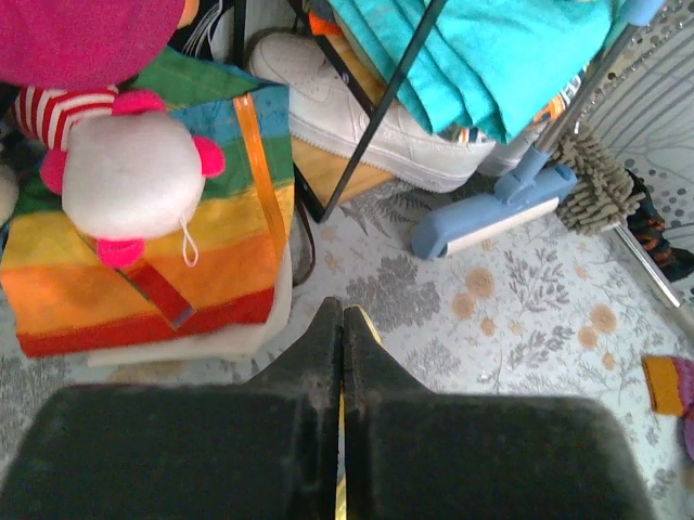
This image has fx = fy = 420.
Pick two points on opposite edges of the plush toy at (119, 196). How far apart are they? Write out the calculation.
Physical span ≈ 15.4 cm
Edge pixels: (119, 94), (119, 267)
Apparent span = 267 − 94 = 173 px
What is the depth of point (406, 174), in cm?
48.8
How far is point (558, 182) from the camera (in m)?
0.53
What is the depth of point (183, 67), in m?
0.41
